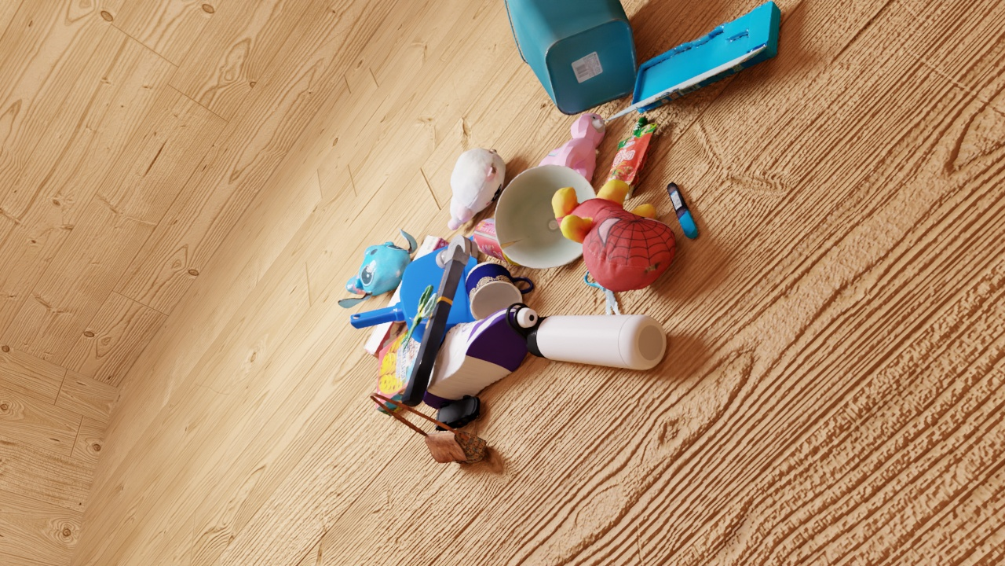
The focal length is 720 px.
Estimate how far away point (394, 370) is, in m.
1.320
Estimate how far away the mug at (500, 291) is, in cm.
120.8
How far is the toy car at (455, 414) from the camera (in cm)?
114.9
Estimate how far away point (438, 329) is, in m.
1.184
